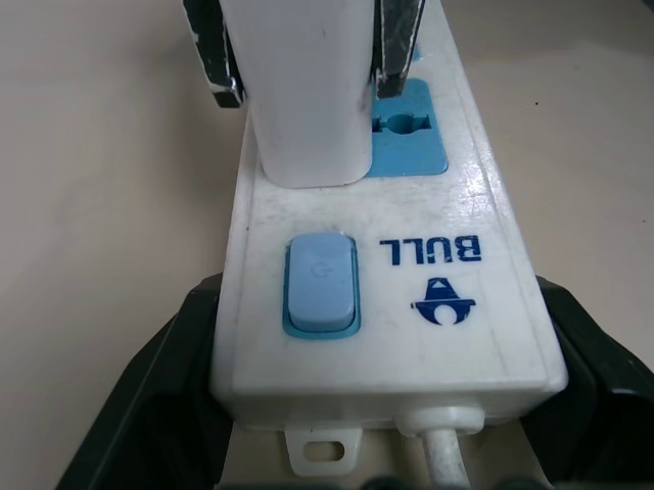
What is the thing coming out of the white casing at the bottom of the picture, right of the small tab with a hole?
A white power cable
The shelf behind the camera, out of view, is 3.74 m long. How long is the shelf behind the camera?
3.74 m
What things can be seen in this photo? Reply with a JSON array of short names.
["white power strip", "blue power button", "white plug or adapter", "white cable", "black gripper parts", "pale tabletop"]
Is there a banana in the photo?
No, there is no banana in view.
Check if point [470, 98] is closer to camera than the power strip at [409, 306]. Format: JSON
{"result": false}
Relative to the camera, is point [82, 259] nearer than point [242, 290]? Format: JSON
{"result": false}
